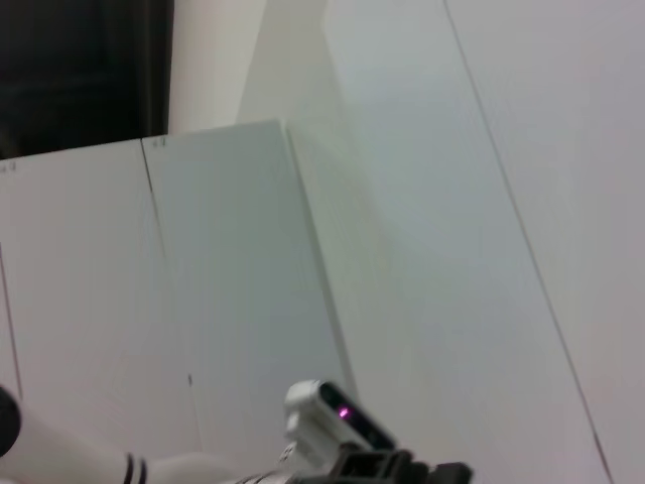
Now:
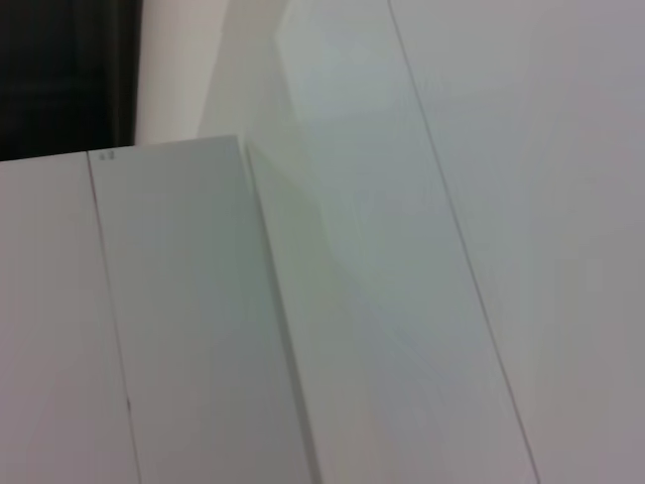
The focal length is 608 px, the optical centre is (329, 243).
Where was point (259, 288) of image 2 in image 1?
[303, 265]
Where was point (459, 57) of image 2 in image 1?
[506, 38]
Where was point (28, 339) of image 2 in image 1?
[93, 313]
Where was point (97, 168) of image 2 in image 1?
[150, 155]
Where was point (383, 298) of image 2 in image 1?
[431, 263]
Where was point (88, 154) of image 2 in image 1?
[141, 142]
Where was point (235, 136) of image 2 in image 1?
[278, 122]
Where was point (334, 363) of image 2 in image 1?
[380, 328]
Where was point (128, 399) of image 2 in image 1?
[186, 368]
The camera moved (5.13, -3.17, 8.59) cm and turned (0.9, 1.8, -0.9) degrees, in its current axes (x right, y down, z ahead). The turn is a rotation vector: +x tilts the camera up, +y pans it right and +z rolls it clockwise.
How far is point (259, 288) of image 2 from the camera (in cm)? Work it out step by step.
Same point in image 1: (303, 265)
Lens distortion: small
Without the rotation = (303, 265) rotated by (-0.9, -1.8, 0.9) degrees = (283, 274)
Shift in x = 283 - 259 = 24 px
Pixels from centre = 283 - 329 = -46 px
Depth = (focal length × move right - pixels from centre × move ahead) / shift = (608 × 5.13 - (-46) × 8.59) / 24 = (3119.04 - (-395.14)) / 24 = 3514.18 / 24 = 146.4 cm
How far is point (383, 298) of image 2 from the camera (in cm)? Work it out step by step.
Same point in image 1: (431, 263)
Lens distortion: small
Without the rotation = (431, 263) rotated by (-0.9, -1.8, 0.9) degrees = (411, 274)
Shift in x = 411 - 383 = 28 px
Pixels from centre = 411 - 329 = 82 px
Depth = (focal length × move right - pixels from centre × move ahead) / shift = (608 × 5.13 - 82 × 8.59) / 28 = (3119.04 - 704.38) / 28 = 2414.66 / 28 = 86.2 cm
